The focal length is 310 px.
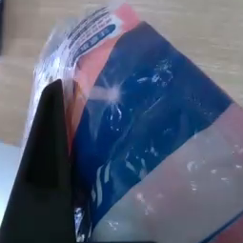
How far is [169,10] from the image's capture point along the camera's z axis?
1.025 feet

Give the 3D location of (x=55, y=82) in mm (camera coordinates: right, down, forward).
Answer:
(-25, -15, 115)

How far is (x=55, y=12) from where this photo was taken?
37.1cm

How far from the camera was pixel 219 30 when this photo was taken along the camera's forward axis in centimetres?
29.5

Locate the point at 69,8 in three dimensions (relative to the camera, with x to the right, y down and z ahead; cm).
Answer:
(-6.1, -13.6, 36.1)

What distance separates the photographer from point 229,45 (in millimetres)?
293

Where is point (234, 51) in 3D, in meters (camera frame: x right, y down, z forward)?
(0.094, -0.061, 0.291)

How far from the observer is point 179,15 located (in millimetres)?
308

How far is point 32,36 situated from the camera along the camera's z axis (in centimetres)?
39.0

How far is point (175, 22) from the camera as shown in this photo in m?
0.311

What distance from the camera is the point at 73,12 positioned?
0.360m

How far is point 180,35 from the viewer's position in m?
0.310
